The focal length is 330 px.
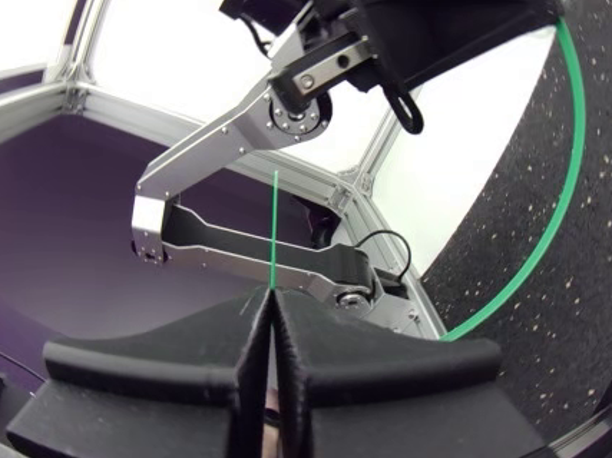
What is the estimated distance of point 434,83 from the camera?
0.631 metres

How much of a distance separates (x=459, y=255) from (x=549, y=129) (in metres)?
0.218

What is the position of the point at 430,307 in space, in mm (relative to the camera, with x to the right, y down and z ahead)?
(182, 115, 443)

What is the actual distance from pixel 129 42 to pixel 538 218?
853mm

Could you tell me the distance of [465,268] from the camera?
1.355 feet

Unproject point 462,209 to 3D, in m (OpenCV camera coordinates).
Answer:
(0.245, -0.027, 0.469)

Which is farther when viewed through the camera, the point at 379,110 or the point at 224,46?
the point at 379,110

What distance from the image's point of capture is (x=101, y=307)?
17.74 inches

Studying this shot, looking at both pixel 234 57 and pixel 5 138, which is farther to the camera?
pixel 234 57

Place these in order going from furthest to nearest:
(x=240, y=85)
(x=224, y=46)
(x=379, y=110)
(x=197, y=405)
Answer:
(x=379, y=110)
(x=240, y=85)
(x=224, y=46)
(x=197, y=405)

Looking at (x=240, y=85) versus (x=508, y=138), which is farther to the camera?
(x=240, y=85)

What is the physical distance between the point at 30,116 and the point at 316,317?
2.373 ft

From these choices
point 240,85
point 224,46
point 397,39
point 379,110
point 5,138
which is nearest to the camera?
point 397,39

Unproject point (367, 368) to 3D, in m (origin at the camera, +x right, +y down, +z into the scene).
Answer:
(0.009, 0.019, 0.042)

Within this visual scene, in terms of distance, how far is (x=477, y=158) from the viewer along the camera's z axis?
46.3 cm

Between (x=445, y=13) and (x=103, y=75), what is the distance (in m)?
0.806

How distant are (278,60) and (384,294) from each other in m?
0.338

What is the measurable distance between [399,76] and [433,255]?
1.380 feet

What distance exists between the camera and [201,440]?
3.4 centimetres

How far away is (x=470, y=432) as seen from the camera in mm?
35

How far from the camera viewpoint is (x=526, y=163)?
1.154 feet

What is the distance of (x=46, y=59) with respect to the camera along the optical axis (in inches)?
18.20

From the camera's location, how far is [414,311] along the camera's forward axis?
0.440 meters
